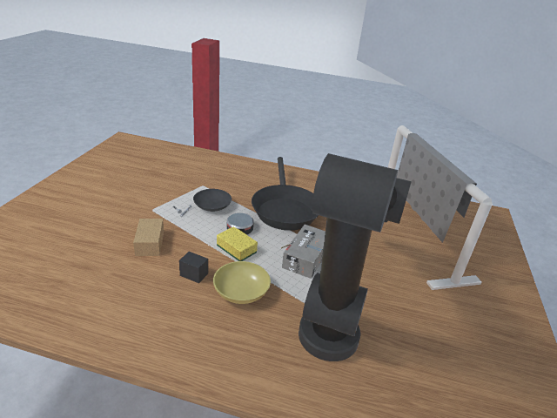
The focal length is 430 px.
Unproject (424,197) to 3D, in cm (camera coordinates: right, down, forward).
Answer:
(44.6, -3.6, 131.8)

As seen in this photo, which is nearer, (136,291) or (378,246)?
(136,291)

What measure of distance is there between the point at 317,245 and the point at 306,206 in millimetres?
293

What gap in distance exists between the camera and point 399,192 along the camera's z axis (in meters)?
1.020

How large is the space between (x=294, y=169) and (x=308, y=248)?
1.958ft

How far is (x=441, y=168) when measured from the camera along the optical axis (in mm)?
1232

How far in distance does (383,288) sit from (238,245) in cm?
42.5

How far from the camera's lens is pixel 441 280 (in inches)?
48.19

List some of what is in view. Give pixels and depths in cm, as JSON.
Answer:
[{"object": "bowl", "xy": [241, 282], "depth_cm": 116.1}, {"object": "can", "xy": [240, 222], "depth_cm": 133.9}, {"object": "pan", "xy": [284, 204], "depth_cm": 150.8}, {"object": "sponge", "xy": [237, 244], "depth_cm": 123.8}]

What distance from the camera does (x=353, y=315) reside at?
2.978 ft

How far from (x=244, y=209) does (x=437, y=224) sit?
61.9cm

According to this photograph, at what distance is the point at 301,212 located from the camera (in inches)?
58.09

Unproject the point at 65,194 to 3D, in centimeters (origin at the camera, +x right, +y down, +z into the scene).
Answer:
(-71.9, -4.9, 145.5)

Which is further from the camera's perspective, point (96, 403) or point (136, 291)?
point (96, 403)

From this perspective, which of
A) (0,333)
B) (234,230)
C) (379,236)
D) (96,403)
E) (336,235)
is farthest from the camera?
(96,403)

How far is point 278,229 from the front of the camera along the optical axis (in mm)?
1385

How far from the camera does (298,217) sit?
1.447 m

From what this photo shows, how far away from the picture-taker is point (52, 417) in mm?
1491
